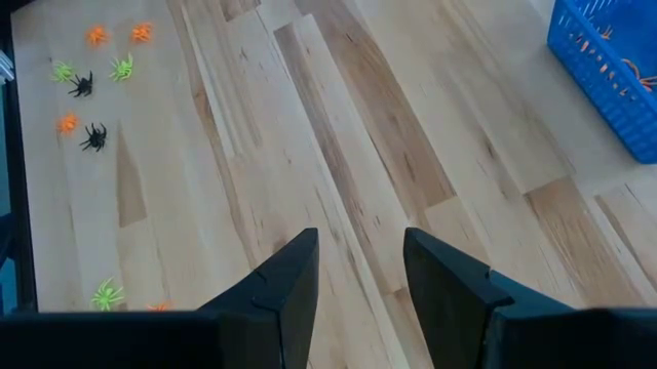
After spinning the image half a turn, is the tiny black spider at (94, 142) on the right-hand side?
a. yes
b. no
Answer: a. yes
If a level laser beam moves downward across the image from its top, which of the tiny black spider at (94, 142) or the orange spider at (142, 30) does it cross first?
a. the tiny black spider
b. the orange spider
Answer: b. the orange spider
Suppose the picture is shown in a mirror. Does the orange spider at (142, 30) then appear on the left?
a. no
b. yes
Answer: a. no
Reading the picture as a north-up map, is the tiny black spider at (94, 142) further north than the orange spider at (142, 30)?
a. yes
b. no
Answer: b. no
